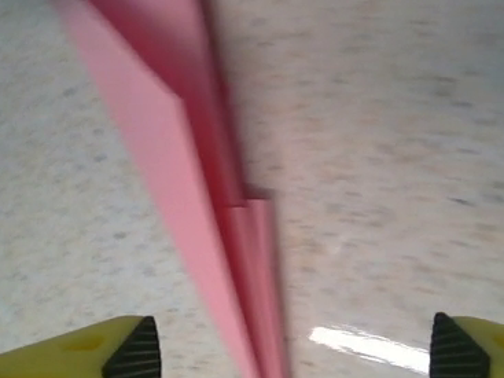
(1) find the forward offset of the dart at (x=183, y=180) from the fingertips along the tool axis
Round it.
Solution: 11 cm
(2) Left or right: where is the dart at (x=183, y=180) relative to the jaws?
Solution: left
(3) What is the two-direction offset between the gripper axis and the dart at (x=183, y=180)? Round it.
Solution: 4 cm to the left / 3 cm down
